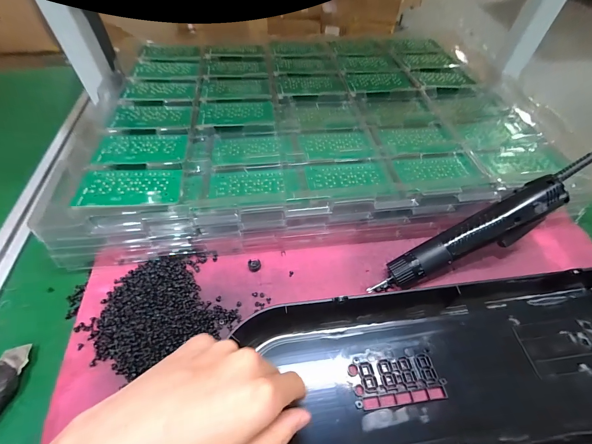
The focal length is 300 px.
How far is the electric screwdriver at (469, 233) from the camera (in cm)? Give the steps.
Opposite edges: (371, 292), (563, 183)
True size across the line of sight: about 24.1 cm
Size in the image = sqrt((563 - 371)^2 + (292 - 183)^2) = 221 px
Distance = focal length * true size / size in the image = 300 * 24.1 / 221 = 32.7 cm
